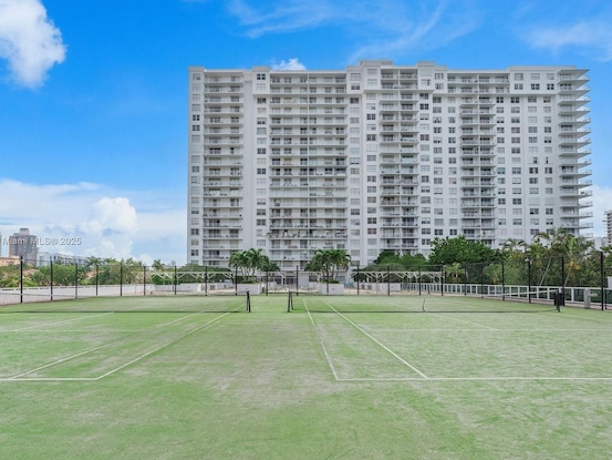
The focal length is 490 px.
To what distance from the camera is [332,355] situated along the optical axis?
10992mm

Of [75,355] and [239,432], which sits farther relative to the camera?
[75,355]

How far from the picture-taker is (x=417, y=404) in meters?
6.81

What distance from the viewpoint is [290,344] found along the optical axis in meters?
12.7

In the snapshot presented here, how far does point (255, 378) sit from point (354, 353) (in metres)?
3.64

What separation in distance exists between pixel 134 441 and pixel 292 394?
2.71 m

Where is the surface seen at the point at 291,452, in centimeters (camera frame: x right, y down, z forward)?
(-15, 223, 483)

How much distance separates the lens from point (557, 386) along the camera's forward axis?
7988 mm

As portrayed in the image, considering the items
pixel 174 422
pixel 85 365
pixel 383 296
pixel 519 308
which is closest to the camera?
pixel 174 422

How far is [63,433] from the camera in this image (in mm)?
5371

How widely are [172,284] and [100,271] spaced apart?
8.42 m

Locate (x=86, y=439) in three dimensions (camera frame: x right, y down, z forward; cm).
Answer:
(-239, 228, 519)

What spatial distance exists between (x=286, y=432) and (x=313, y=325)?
41.4ft

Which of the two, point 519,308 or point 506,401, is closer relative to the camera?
point 506,401

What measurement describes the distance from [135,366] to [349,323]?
1085 cm

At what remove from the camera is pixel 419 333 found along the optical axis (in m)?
15.7

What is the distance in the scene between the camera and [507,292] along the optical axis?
132 feet

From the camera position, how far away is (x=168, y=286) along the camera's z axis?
57.9m

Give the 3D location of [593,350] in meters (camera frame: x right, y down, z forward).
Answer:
(7.03, 2.96, 12.04)

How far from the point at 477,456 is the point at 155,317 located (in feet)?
61.1

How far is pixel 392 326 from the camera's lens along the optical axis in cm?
1795

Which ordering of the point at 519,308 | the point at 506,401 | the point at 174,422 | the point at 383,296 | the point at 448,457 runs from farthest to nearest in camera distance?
the point at 383,296, the point at 519,308, the point at 506,401, the point at 174,422, the point at 448,457
